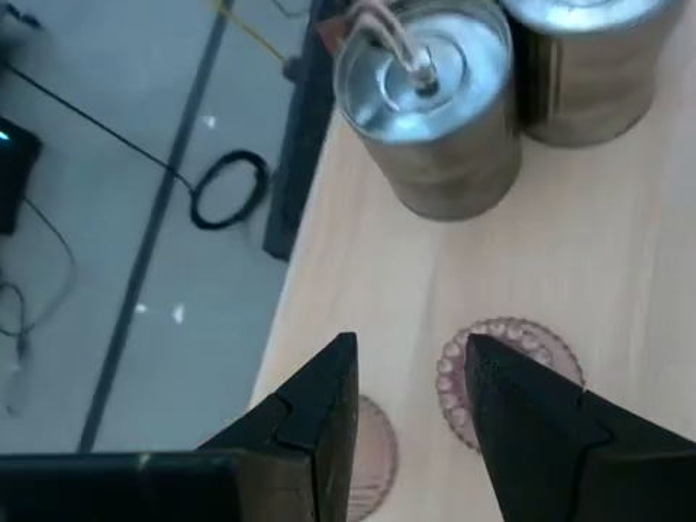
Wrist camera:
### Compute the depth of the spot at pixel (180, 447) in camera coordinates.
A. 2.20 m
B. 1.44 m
B

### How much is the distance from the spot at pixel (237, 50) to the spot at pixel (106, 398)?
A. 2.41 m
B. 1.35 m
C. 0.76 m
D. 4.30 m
B

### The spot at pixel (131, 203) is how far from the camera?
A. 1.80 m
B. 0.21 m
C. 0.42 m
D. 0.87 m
A

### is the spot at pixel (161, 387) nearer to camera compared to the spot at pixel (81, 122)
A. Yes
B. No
A

